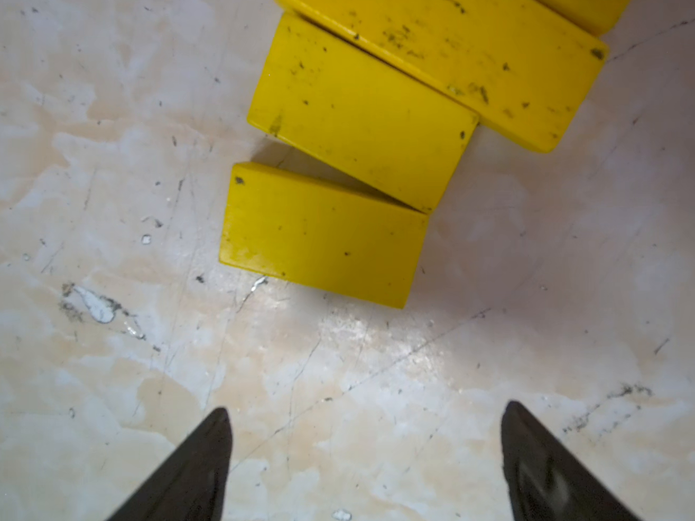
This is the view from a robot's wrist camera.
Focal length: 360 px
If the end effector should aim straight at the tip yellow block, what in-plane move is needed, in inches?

The gripper is lined up with the tip yellow block once it moves 0.5 in left and 1.5 in up.

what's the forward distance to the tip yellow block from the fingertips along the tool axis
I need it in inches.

Measured along the approach axis, the fingertips are short of the tip yellow block by 1.4 in.

